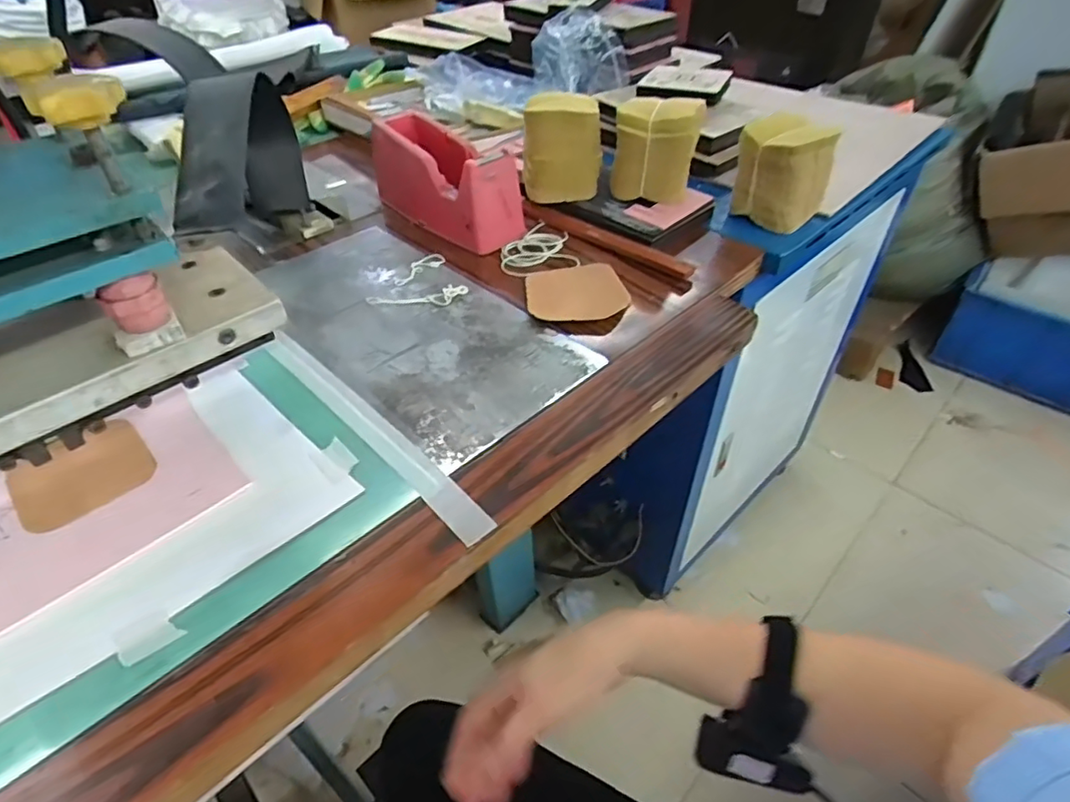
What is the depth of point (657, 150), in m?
0.621
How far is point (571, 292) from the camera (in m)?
0.572
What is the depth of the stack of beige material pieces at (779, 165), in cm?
66.1
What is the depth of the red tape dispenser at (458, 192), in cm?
66.9
